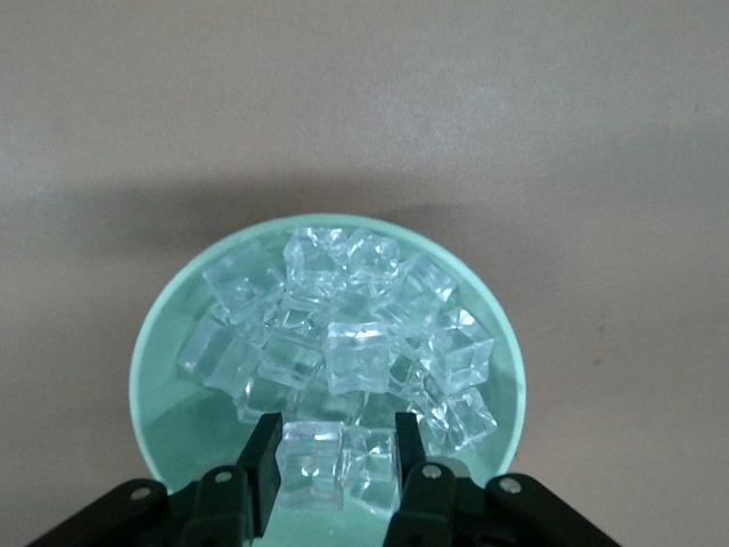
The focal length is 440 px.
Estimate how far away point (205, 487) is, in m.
0.11
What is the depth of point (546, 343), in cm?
19.8
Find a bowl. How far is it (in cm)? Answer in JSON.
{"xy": [154, 342], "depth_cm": 14.9}
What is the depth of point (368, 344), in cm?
16.2
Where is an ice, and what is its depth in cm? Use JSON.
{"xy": [357, 353], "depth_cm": 16.3}
